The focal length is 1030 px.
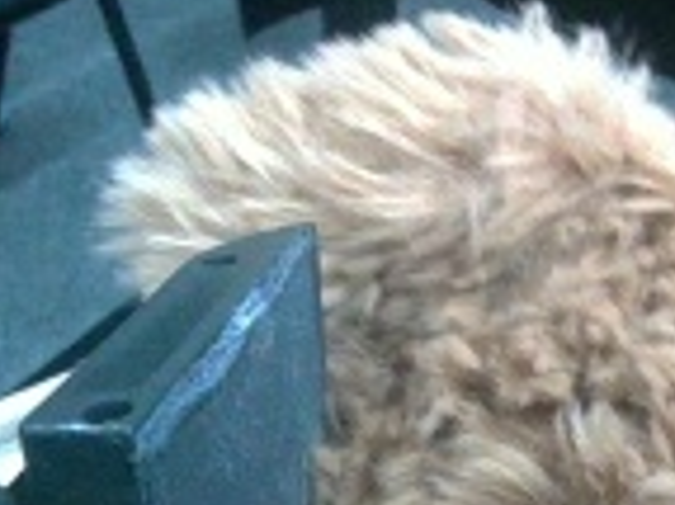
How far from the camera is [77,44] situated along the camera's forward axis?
179.4 cm

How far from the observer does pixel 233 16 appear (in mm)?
1822

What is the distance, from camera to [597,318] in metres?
0.092

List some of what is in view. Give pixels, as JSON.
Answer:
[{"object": "teddy bear", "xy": [615, 479]}]

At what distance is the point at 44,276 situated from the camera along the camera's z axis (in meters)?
1.394
